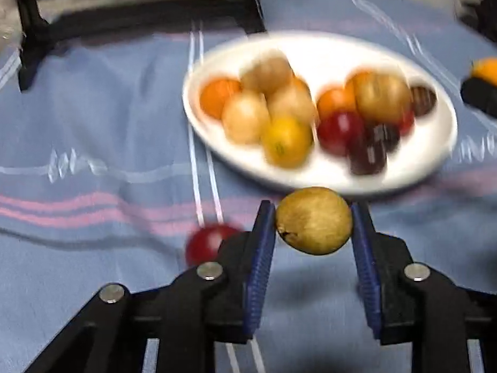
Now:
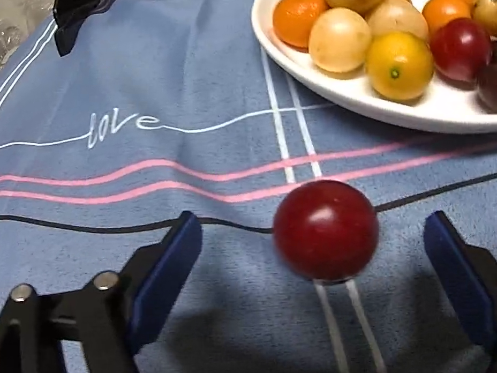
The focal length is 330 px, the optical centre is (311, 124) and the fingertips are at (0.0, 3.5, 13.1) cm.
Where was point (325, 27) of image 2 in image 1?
[235, 111]
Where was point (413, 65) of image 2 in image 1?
[295, 146]
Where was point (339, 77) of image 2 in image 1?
[243, 147]
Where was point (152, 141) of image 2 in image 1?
[100, 181]
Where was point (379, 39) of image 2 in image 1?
[273, 124]
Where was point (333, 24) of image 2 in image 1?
[241, 109]
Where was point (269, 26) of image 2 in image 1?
[195, 101]
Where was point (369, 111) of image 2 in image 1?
[261, 175]
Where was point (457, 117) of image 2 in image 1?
[328, 183]
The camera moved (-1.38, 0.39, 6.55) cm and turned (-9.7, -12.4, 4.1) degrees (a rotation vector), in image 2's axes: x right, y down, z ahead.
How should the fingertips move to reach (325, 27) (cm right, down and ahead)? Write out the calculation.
In image 1: (235, 111)
Lens distortion: small
Corrected for the turn = (235, 111) rotated by (9.7, 12.4, -4.1) degrees = (304, 58)
Disparity in y = 58 − 27 = 31 px
Pixels from centre = 58 − 124 = -66 px
Depth = (focal length × move down − pixels from centre × move ahead) / disparity = (330 × 0.39 − (-66) × 6.55) / 31 = (128.7 − (-432.3)) / 31 = 561 / 31 = 18.1 cm
Right of the camera ≈ 0.8 cm
Down from the camera ≈ -5.5 cm
From the fingertips = (right, down, depth) − fingertips = (0.8, -5.5, 18.1) − (0.0, 3.5, 13.1) = (0.8, -9.0, 5.0) cm
Would the fingertips close on that exact spot? no
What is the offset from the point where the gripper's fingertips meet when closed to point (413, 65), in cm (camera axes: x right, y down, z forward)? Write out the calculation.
In image 1: (295, 146)
Lens distortion: too large to triangulate
Depth by eye ≈ 15.9 cm
Right of the camera ≈ 5.1 cm
Down from the camera ≈ -3.0 cm
From the fingertips = (right, down, depth) − fingertips = (5.1, -3.0, 15.9) − (0.0, 3.5, 13.1) = (5.1, -6.5, 2.8) cm
Would the fingertips close on that exact spot? no
